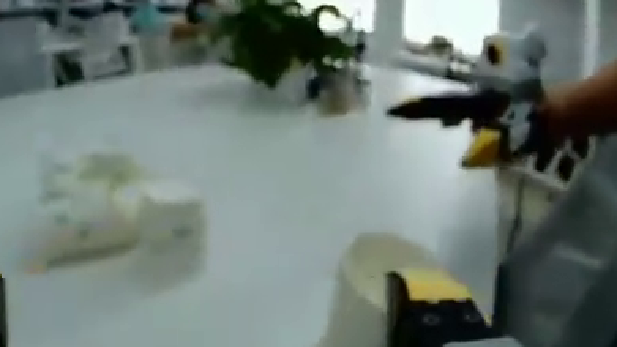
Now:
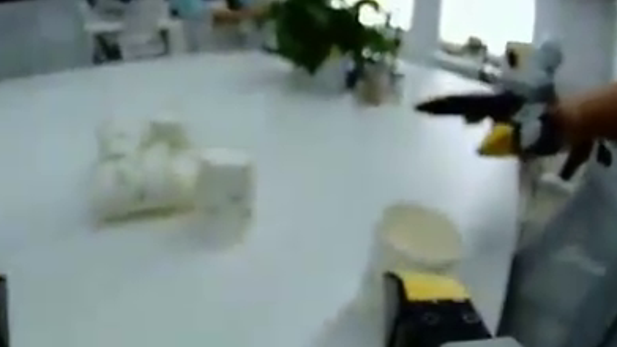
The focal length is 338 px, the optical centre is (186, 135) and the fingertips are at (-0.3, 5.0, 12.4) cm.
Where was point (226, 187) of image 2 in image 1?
[172, 224]
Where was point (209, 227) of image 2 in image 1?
[159, 264]
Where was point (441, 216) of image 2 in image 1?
[410, 246]
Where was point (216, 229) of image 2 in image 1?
[167, 266]
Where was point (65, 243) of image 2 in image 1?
[12, 285]
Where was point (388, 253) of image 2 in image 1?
[352, 294]
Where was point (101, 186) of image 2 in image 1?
[45, 225]
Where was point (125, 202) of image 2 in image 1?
[68, 242]
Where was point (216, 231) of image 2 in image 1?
[167, 267]
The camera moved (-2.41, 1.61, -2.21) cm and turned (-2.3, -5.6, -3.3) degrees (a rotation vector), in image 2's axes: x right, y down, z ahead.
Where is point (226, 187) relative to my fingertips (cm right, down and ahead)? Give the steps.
In image 1: (172, 224)
Lens distortion: small
With the camera's turn undone = (172, 224) rotated by (2.3, 5.6, 3.3) degrees = (200, 210)
Parallax in x = 200 − 226 = -26 px
Pixels from centre = 200 − 186 = 14 px
Depth = (focal length × move right − pixels from centre × move ahead) ÷ parallax = (338 × (-2.41) − 14 × (-2.21)) ÷ (-26) = (-814.58 − (-30.94)) ÷ (-26) = -783.64 ÷ (-26) = 30.1 cm
Right of the camera = (x − centre x) × depth ÷ focal length = (226 − 186) × 30.1 ÷ 338 = 3.6 cm
Down from the camera = (y − centre y) × depth ÷ focal length = (187 − 135) × 30.1 ÷ 338 = 4.6 cm
From the fingertips = (right, down, depth) − fingertips = (3.6, 4.6, 30.1) − (-0.3, 5.0, 12.4) = (3.9, -0.4, 17.7) cm
Between the fingers? no
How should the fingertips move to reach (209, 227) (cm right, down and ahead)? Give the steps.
In image 1: (159, 264)
Lens distortion: too large to triangulate
Estimated depth ≈ 31.4 cm
Right of the camera ≈ 2.1 cm
Down from the camera ≈ 8.9 cm
From the fingertips = (right, down, depth) − fingertips = (2.1, 8.9, 31.4) − (-0.3, 5.0, 12.4) = (2.4, 3.9, 19.0) cm
Between the fingers? no
